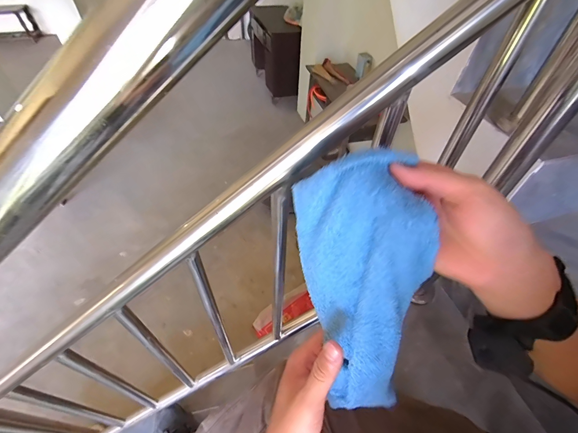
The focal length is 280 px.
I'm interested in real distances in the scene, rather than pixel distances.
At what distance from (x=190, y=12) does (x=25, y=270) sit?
8.025ft

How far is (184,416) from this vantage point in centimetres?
81.5

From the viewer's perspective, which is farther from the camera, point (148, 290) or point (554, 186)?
point (148, 290)

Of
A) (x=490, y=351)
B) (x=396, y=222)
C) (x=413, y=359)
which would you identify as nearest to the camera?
(x=396, y=222)

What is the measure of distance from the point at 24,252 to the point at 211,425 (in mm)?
2076

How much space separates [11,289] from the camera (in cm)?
180.9

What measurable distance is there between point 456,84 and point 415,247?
52.2 centimetres

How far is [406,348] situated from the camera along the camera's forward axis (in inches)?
25.39

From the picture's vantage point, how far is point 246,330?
1600mm

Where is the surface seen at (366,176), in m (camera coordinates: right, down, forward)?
(0.059, -0.031, 0.211)

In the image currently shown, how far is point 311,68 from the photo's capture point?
220.5cm

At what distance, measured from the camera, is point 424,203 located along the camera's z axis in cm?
20.5

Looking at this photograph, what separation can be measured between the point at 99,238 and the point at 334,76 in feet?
7.040

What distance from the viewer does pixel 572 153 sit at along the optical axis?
481 mm

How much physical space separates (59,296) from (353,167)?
2.219 m

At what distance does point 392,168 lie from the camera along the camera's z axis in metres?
0.227

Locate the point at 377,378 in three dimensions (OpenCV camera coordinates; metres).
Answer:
(0.093, 0.171, 0.294)

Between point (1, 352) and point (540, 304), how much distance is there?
227.3 cm

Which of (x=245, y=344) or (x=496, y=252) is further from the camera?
(x=245, y=344)

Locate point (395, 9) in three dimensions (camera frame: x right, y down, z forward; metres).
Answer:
(0.270, -0.524, 0.706)

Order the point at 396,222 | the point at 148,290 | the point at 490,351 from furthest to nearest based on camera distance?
the point at 148,290, the point at 490,351, the point at 396,222

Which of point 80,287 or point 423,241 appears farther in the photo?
point 80,287

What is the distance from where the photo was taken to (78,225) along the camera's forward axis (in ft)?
6.692
